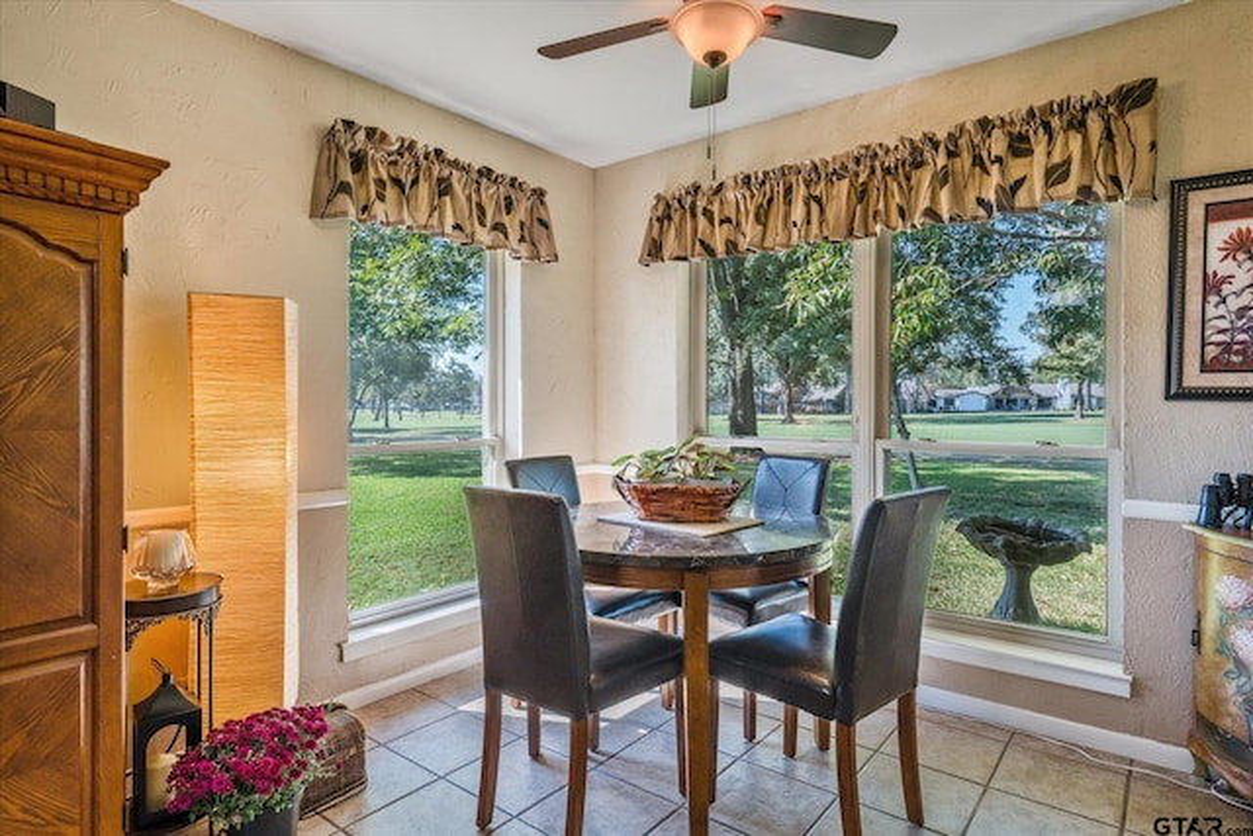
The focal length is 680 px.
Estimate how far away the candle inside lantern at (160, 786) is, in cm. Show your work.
Opposite edges: (164, 752), (154, 812)
Actual span: about 17.0 cm
Span in the image = sqrt((164 - 154)^2 + (812 - 752)^2) = 61 px
Depth = focal length * actual span / span in the image = 680 * 17.0 / 61 = 189.5 cm
